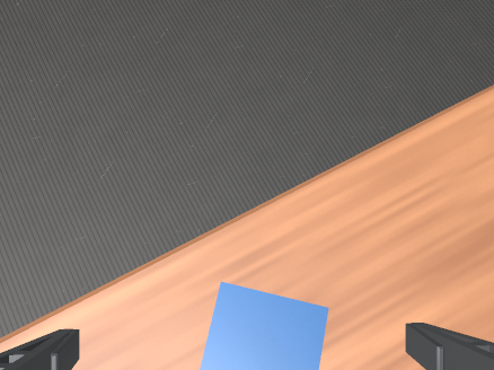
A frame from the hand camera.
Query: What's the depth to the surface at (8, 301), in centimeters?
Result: roughly 102.2 centimeters
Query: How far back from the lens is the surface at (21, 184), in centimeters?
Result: roughly 110.7 centimeters
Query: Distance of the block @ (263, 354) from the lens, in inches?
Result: roughly 5.4 inches
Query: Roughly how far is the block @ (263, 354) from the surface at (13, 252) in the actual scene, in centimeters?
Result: roughly 105.7 centimeters
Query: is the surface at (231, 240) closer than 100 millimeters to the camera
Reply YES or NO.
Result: NO
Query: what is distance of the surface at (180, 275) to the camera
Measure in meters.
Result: roughly 0.174 meters
